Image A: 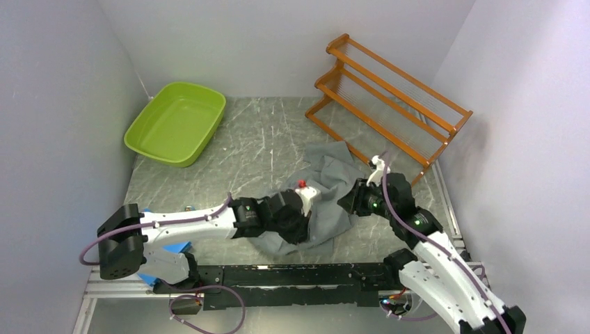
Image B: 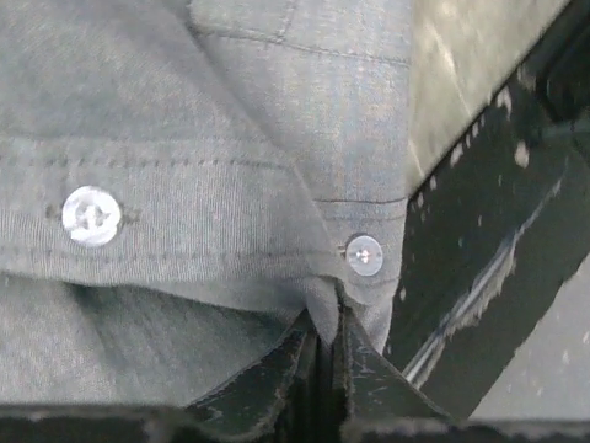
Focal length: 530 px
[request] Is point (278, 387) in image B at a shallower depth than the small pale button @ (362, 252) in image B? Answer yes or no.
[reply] yes
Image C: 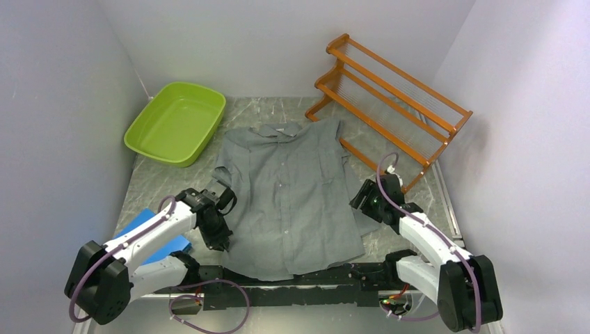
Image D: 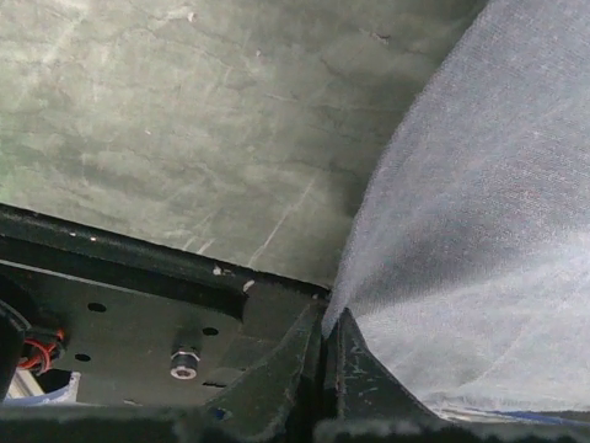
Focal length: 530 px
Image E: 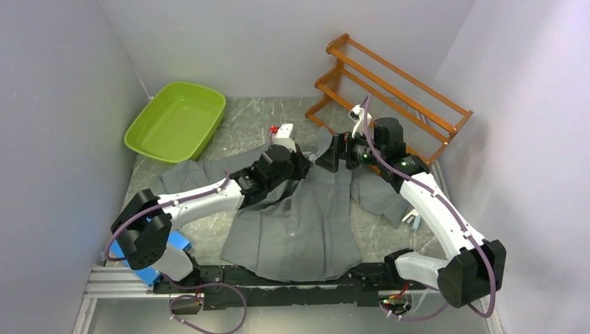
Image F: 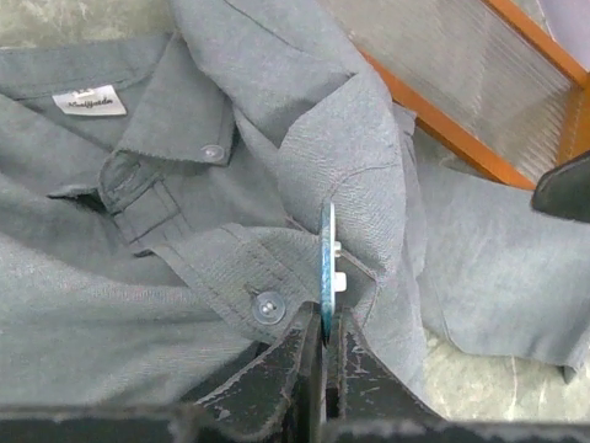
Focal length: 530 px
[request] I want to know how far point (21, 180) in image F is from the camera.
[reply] The distance between the camera and point (21, 180) in image F comes out to 10.9 inches.
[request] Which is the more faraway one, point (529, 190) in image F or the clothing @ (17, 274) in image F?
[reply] As for point (529, 190) in image F and the clothing @ (17, 274) in image F, the farther away is point (529, 190) in image F.
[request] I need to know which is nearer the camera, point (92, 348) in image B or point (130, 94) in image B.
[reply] Of point (92, 348) in image B and point (130, 94) in image B, the camera is closer to point (130, 94) in image B.
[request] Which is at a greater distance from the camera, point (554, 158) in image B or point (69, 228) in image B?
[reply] Between point (69, 228) in image B and point (554, 158) in image B, the one that lies farther from the camera is point (554, 158) in image B.
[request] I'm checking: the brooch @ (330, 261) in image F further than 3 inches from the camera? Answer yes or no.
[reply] yes
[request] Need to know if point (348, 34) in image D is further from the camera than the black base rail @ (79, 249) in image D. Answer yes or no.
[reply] no
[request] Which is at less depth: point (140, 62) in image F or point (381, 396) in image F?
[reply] Of point (140, 62) in image F and point (381, 396) in image F, nearest the camera position is point (381, 396) in image F.
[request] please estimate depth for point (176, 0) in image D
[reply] Judging by eye, point (176, 0) in image D is 4.7 inches from the camera.
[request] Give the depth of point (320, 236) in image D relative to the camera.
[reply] Judging by eye, point (320, 236) in image D is 7.0 inches from the camera.
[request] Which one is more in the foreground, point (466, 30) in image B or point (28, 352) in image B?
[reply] Comparing how far point (466, 30) in image B and point (28, 352) in image B are from the camera, the nearer is point (28, 352) in image B.
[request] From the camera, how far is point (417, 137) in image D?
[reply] The estimated depth of point (417, 137) in image D from the camera is 5.3 inches.
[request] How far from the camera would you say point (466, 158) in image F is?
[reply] The z-distance from the camera to point (466, 158) in image F is 16.3 inches.
